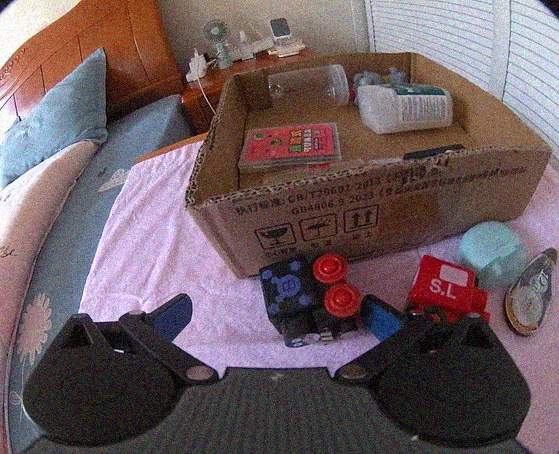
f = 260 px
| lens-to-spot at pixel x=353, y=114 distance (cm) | 26.5 |
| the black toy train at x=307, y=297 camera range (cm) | 13.4 |
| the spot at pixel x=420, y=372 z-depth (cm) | 5.4 |
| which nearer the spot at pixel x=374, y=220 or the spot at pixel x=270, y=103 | spot at pixel x=374, y=220 |
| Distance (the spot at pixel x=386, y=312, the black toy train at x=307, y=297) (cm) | 4.5 |
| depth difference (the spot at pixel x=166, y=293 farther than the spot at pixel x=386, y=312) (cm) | 8.7 |
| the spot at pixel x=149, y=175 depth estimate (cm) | 30.8 |
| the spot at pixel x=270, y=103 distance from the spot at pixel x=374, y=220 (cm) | 24.8 |
